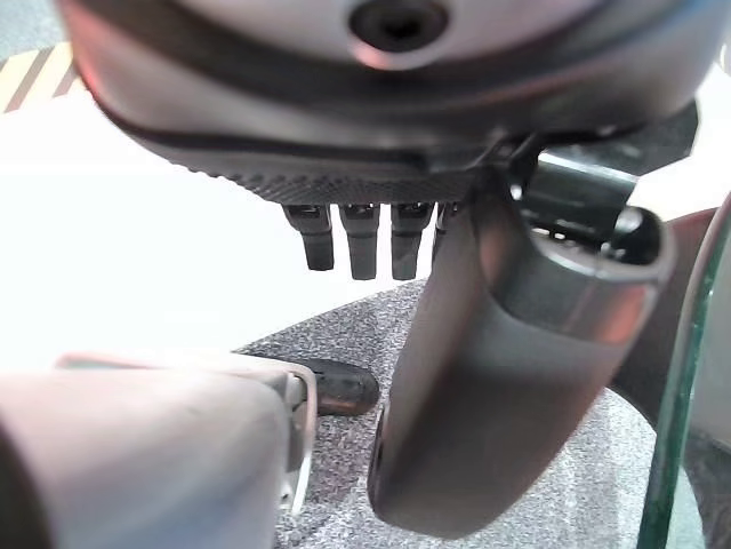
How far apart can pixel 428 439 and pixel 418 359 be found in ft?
0.06

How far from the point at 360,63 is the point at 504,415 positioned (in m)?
0.07

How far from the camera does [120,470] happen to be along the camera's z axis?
0.10m

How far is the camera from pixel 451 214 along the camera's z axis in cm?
9.0

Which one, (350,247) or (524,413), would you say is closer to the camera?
(524,413)

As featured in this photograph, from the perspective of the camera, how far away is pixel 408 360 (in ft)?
0.29

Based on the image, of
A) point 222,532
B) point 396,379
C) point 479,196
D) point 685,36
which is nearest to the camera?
point 685,36

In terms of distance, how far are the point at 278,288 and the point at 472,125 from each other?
1.561ft

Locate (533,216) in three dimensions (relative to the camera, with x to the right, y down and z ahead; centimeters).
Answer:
(2.7, -1.3, 6.1)

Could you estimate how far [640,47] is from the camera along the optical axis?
4.5cm

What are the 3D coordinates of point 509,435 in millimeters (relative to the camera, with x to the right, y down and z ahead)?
(27, 32, 75)

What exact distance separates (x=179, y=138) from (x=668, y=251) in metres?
0.09

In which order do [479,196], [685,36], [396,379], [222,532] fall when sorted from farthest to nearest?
[222,532] → [396,379] → [479,196] → [685,36]

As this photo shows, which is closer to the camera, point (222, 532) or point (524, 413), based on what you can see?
point (524, 413)

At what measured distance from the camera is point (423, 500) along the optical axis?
9.1 centimetres

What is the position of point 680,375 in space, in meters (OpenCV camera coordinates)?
(0.158, 0.047, 0.185)

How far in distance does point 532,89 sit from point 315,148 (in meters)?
0.04

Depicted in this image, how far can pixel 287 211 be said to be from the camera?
0.12m

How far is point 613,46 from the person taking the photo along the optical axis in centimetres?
4.5

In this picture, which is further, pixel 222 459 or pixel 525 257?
pixel 222 459

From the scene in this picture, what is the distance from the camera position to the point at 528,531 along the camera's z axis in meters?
0.52

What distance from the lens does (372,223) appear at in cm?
14.8

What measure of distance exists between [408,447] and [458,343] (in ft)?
0.11
